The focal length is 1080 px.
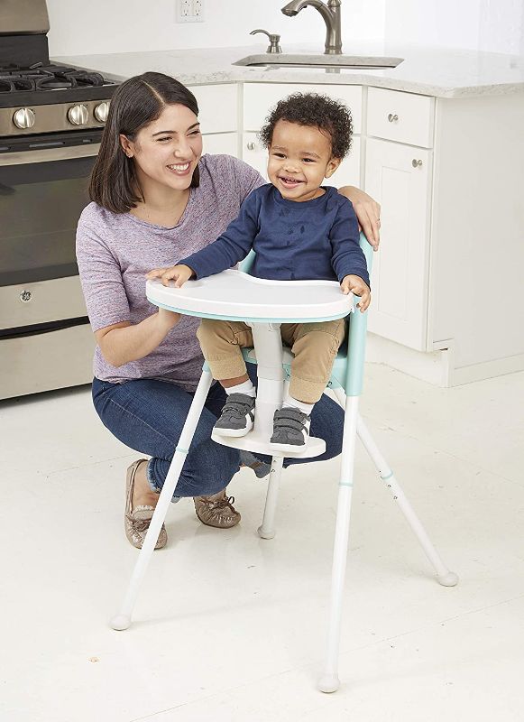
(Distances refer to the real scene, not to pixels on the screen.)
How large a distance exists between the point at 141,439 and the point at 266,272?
0.47 meters

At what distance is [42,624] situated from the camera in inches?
82.3

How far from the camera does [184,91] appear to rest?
214 cm

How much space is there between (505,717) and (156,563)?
2.72ft

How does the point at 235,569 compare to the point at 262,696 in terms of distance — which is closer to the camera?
the point at 262,696

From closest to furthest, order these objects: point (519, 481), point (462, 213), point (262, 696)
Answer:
point (262, 696), point (519, 481), point (462, 213)

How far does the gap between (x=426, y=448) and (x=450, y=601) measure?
2.57 feet

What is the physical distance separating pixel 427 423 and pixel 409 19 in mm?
1879

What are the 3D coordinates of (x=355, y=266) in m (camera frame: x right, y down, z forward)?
(0.16, -0.16, 1.87)

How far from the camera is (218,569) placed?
7.52ft

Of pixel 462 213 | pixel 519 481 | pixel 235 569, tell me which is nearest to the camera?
pixel 235 569

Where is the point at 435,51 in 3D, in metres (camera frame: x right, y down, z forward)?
(0.62, -1.11, 3.88)

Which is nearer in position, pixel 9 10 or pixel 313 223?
pixel 313 223

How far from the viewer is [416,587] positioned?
2.21 metres

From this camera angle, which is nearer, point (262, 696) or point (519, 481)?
point (262, 696)

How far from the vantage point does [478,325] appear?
3354mm

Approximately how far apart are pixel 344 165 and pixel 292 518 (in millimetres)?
1312

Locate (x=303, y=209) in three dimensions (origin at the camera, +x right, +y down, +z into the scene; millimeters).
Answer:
(76, -277, 1981)

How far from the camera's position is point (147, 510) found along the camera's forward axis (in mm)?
2373

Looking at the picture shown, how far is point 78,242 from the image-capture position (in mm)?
2189

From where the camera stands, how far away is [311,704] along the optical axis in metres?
1.84

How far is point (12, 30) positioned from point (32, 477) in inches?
59.5

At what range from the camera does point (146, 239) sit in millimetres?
2225
